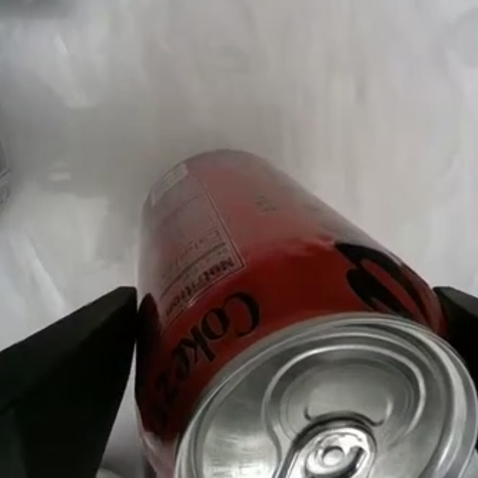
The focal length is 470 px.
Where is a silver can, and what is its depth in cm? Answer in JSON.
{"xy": [342, 401], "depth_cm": 7.8}
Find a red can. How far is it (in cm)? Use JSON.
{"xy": [261, 264], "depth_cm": 8.0}
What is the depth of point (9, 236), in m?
0.175
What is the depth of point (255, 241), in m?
0.087
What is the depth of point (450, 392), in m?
0.078
